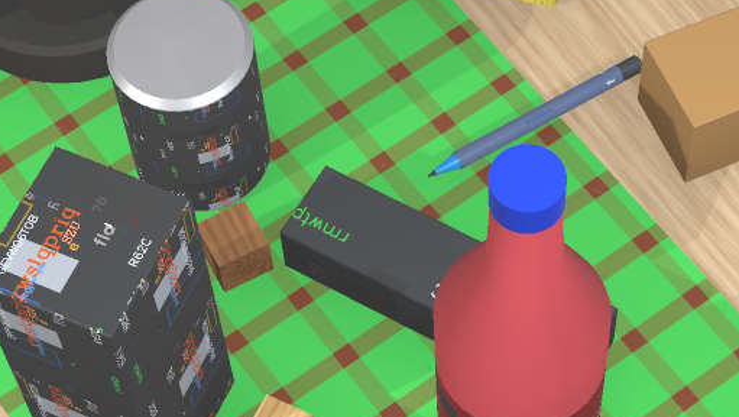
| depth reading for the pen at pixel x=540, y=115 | 116.8 cm |
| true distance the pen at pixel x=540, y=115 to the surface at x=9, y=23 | 29.4 cm |
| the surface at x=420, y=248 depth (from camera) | 109.9 cm |
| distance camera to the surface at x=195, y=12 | 109.0 cm |
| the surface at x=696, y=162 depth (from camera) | 114.2 cm |
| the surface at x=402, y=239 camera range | 110.2 cm |
